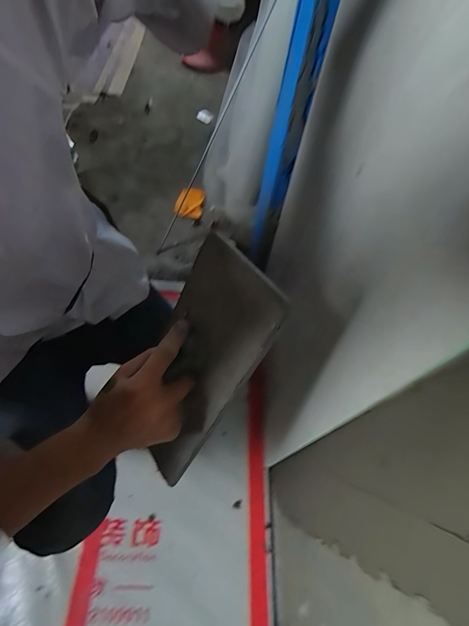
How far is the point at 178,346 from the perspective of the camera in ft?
1.189

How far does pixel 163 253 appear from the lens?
123.1 cm

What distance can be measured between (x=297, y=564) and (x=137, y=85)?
2251 millimetres

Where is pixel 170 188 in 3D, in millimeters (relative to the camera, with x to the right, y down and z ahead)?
(-298, -581, 1479)

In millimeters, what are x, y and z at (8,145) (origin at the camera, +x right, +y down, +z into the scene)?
(-166, -123, 234)

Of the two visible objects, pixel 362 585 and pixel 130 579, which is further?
pixel 130 579

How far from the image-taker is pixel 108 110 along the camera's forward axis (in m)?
1.661

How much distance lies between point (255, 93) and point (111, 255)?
748 millimetres

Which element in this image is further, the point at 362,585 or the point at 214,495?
the point at 214,495

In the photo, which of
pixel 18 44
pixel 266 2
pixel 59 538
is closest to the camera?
pixel 18 44

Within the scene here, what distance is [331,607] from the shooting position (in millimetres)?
443

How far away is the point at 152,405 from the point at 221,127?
1.164 metres

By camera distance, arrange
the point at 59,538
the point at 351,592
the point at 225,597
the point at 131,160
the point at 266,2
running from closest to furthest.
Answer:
the point at 351,592 → the point at 59,538 → the point at 225,597 → the point at 266,2 → the point at 131,160

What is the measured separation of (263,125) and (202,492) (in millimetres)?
1115

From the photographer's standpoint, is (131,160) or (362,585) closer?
(362,585)

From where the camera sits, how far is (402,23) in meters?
0.338

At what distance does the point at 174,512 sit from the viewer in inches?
30.42

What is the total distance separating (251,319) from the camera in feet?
1.069

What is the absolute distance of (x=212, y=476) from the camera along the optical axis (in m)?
0.829

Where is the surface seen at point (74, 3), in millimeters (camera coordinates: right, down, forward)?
(-119, -230, 236)

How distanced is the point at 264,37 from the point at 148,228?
0.739m

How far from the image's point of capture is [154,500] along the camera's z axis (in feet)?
2.585

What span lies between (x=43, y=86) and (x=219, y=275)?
21.5 centimetres
